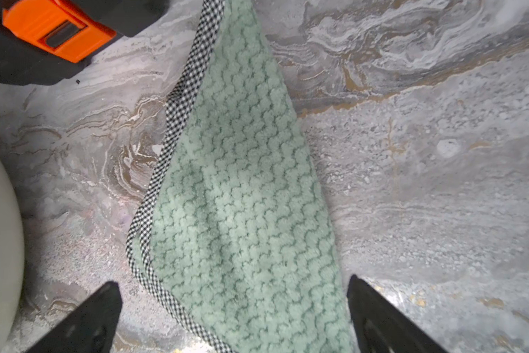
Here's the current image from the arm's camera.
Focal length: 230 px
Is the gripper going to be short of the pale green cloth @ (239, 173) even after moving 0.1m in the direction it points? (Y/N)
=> N
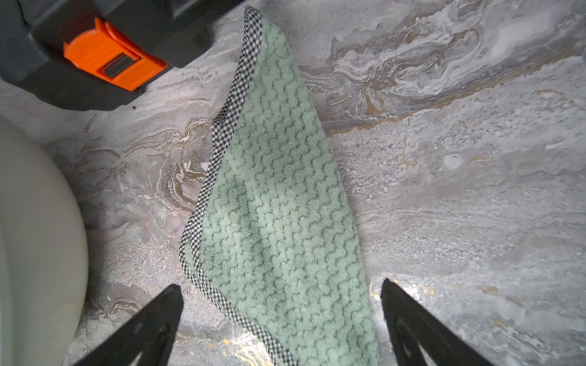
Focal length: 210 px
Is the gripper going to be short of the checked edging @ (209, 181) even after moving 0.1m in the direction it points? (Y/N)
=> N
